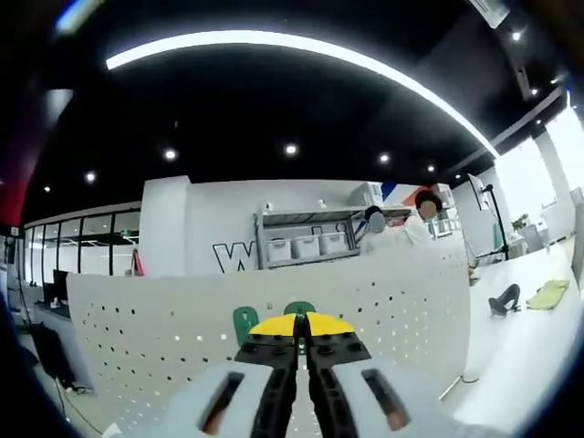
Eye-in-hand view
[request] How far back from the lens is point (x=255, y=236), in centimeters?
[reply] Roughly 262.5 cm.
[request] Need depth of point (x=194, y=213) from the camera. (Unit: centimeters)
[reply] Roughly 246.6 cm.
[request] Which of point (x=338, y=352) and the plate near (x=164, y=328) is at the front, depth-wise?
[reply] Point (x=338, y=352).
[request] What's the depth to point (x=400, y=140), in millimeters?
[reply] Roughly 2790 mm.
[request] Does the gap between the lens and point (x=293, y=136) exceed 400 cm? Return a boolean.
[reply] False
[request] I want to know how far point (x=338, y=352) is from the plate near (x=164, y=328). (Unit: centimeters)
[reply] Roughly 18.1 cm.
